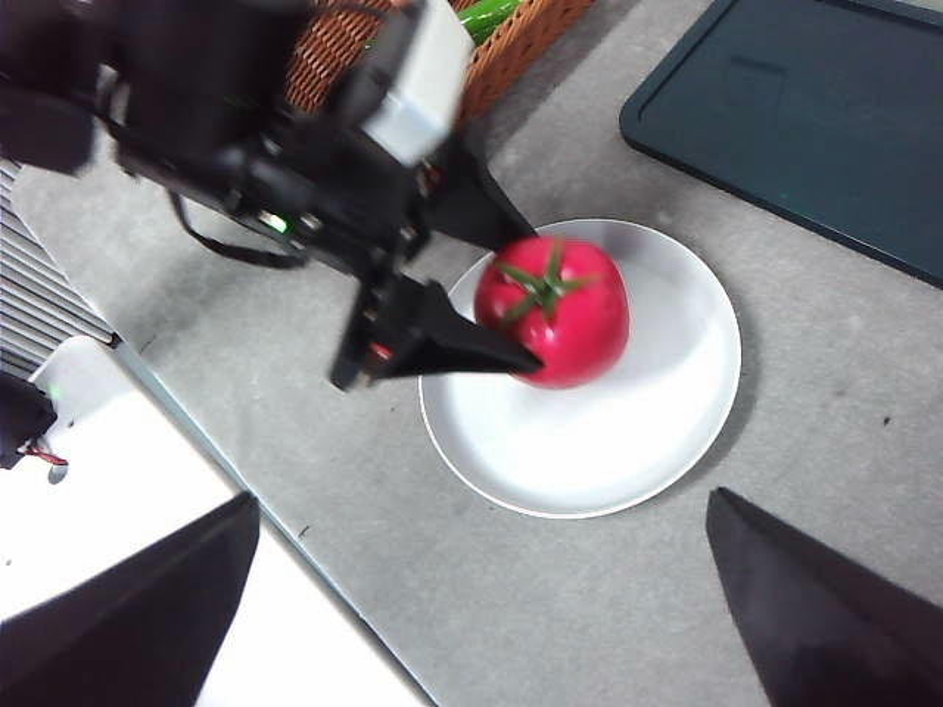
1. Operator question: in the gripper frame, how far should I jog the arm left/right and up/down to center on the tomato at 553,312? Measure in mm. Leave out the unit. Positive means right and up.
[31, -21]
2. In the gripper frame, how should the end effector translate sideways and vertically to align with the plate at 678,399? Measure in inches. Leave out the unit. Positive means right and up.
[4.2, -3.3]
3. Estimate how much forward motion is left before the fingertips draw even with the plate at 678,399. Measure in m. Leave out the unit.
0.225
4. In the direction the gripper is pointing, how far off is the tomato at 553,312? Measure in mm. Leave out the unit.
184
